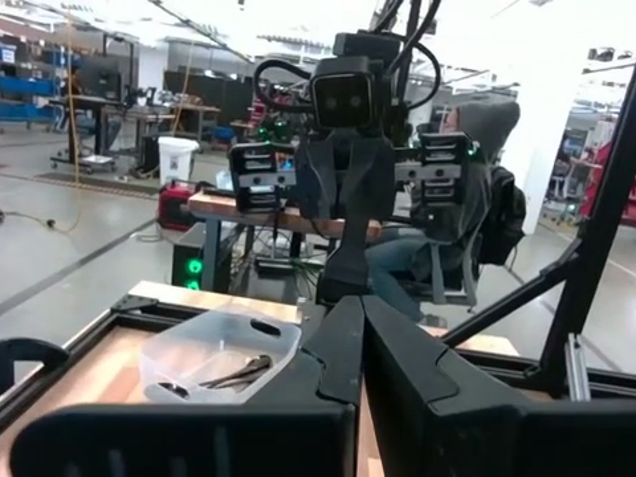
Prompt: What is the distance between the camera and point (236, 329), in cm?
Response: 67.9

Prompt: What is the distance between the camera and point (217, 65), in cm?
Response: 525.4

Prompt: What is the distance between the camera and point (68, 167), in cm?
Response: 540.4

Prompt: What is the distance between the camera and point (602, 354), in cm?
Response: 269.9

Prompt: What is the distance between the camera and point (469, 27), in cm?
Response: 486.9

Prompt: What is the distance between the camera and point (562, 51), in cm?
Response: 462.5

